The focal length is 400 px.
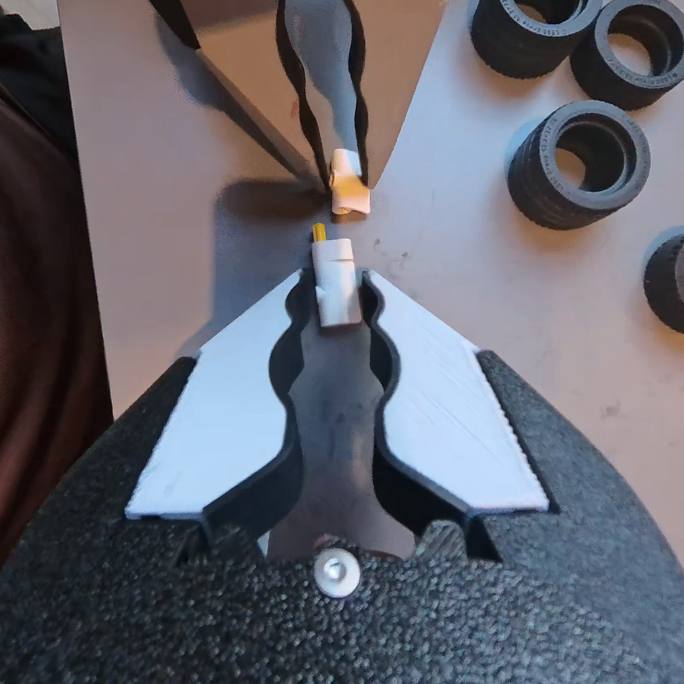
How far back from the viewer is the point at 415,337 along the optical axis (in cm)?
10.2

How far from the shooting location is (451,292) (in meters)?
0.157

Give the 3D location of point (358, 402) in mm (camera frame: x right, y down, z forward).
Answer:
(6, 22, 153)

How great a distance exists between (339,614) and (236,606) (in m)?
0.013

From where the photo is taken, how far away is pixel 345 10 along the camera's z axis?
16.0cm

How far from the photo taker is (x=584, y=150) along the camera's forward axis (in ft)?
0.514

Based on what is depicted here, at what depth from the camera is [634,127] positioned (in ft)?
0.461

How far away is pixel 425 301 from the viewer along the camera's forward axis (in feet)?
0.514

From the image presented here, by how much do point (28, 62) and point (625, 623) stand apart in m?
0.370

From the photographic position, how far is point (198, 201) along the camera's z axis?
15.3 cm

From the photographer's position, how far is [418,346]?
9.9 cm

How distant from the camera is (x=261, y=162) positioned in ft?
0.509

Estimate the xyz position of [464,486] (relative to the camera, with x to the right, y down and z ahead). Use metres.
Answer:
(0.020, 0.024, 0.069)

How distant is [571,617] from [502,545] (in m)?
0.012

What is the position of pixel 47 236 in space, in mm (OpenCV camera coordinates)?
(-131, -48, 175)

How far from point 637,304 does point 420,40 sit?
13.2 cm

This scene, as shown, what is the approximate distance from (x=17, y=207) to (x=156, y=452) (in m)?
0.159
